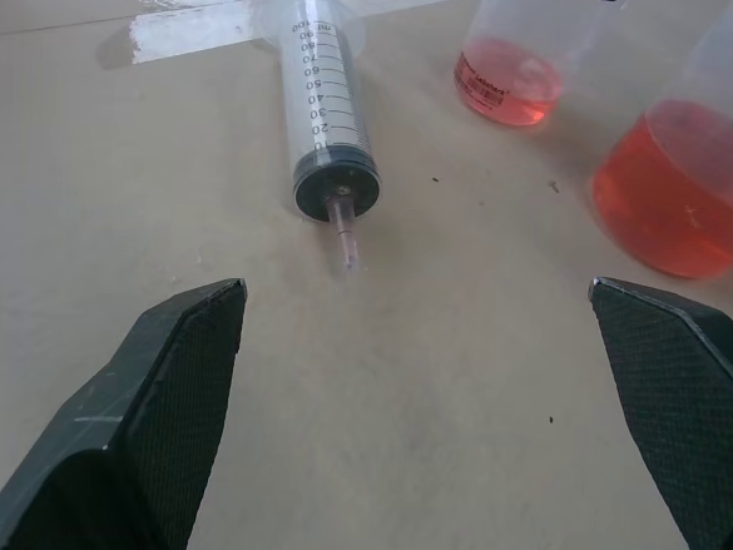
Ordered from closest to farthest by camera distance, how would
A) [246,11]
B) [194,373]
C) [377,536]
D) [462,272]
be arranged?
1. [194,373]
2. [377,536]
3. [462,272]
4. [246,11]

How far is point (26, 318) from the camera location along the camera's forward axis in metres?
0.152

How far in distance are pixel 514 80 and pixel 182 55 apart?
170 millimetres

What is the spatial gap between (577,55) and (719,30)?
0.221 ft

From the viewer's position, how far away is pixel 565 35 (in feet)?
0.767

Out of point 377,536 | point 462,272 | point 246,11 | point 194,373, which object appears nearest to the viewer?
point 194,373

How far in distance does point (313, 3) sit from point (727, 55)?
0.184 meters

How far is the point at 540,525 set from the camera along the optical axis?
0.485 ft

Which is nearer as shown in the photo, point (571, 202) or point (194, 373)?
point (194, 373)

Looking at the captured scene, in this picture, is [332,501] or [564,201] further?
[564,201]

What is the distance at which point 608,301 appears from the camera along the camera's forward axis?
0.318 ft

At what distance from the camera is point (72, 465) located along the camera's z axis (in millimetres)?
55

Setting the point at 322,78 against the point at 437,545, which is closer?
the point at 437,545

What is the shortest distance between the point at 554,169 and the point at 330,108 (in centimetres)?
12.7

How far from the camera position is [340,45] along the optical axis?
0.231 meters

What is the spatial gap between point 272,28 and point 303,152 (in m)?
0.129

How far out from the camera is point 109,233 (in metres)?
0.176

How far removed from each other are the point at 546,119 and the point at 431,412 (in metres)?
0.199

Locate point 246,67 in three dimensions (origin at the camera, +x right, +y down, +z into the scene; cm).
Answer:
(-6.1, -10.6, 25.0)

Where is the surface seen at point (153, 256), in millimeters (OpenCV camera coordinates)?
(-75, -7, 175)

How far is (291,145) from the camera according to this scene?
20.0 centimetres

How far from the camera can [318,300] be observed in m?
0.178

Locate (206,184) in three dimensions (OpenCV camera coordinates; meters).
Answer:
(-0.064, -0.036, 0.199)
